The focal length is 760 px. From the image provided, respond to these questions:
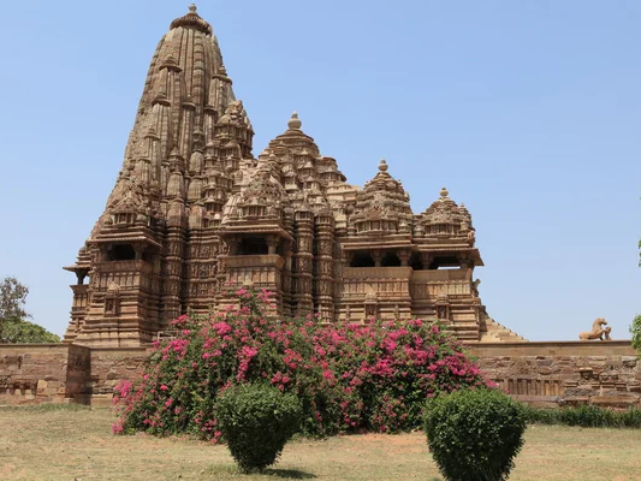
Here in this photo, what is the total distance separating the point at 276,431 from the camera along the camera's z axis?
40.4 feet

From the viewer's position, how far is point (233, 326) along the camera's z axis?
63.7 ft

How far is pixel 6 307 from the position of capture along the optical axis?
46576mm

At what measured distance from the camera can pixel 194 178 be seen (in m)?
40.6

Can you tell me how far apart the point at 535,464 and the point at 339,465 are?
3.65m

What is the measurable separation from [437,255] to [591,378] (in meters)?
12.1

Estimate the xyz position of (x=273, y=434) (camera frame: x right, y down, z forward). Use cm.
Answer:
(-76, 314, 1232)

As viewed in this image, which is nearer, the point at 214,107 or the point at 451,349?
the point at 451,349

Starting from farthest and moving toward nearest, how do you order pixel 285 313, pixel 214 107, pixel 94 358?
pixel 214 107 → pixel 285 313 → pixel 94 358

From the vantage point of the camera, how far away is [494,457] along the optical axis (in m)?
10.7

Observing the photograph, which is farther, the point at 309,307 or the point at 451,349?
the point at 309,307

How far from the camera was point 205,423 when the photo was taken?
59.6ft

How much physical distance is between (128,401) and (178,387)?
1961 mm

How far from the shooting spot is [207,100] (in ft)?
149

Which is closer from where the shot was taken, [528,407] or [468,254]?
[528,407]

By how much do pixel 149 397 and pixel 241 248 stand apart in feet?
52.3

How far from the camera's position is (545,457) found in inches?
603

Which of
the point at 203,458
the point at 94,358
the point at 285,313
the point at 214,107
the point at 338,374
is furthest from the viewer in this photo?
the point at 214,107

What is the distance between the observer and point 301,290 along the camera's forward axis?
34910mm

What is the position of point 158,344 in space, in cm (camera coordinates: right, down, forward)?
(-456, 292, 2142)

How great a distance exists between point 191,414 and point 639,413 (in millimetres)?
12426

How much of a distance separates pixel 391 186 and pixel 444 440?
85.8 feet

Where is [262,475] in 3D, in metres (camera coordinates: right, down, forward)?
(-0.92, 3.76, 12.19)
